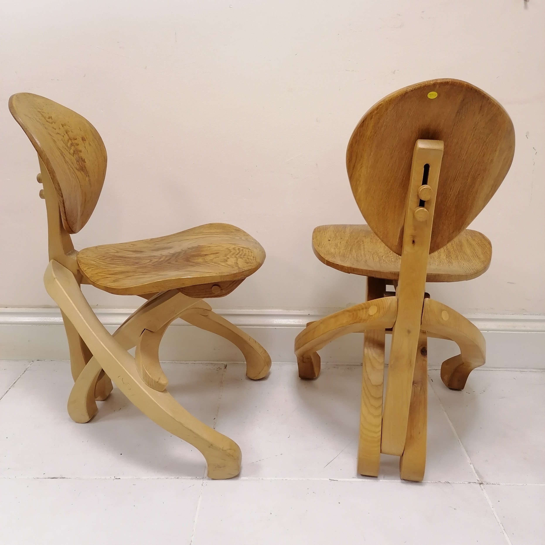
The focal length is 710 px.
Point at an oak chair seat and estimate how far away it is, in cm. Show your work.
Location: (174, 261)
Edges: (80, 271), (264, 251)
Size in pixels = √((264 − 80)² + (271 − 251)²) = 185 px
Physical size ≈ 41.2 cm
Depth = focal length × physical size / size in pixels = 710 × 41.2 / 185 = 158.1 cm
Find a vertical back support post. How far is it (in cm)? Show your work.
Location: (411, 292)
Edges: (392, 454), (429, 140)
Size in pixels = √((429 − 392)² + (454 − 140)²) = 316 px
Physical size ≈ 63.8 cm
Depth = focal length × physical size / size in pixels = 710 × 63.8 / 316 = 143.3 cm
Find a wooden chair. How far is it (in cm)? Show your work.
Location: (423, 251)
Edges: (374, 474), (442, 79)
Size in pixels = √((442 − 374)² + (474 − 79)²) = 401 px
Physical size ≈ 79.9 cm
Depth = focal length × physical size / size in pixels = 710 × 79.9 / 401 = 141.5 cm
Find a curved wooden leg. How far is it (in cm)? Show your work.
Location: (132, 380)
Edges: (43, 277), (231, 475)
Size in pixels = √((231 − 43)² + (475 − 277)²) = 273 px
Physical size ≈ 61.1 cm
Depth = focal length × physical size / size in pixels = 710 × 61.1 / 273 = 158.9 cm
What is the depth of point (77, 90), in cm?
188.6
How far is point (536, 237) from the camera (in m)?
1.981
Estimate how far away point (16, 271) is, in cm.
205.9
